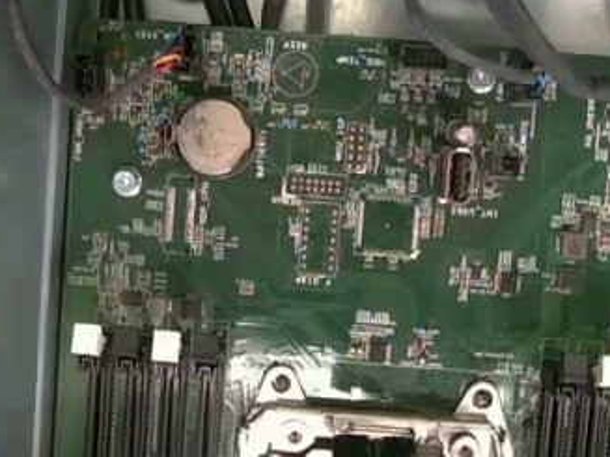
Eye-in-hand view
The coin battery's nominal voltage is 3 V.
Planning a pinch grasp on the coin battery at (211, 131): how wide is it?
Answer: approx. 2.0 cm
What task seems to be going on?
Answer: It looks like the inside of a computer is being inspected or serviced.
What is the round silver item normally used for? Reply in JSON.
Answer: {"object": "coin battery", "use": "keeping the clock and settings powered when the computer is off"}
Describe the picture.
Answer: A green computer motherboard sits in a metal case, with a round silver coin battery, memory slots, cables and a metal processor bracket in view.
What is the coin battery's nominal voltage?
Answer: The coin battery's nominal voltage is 3 V.
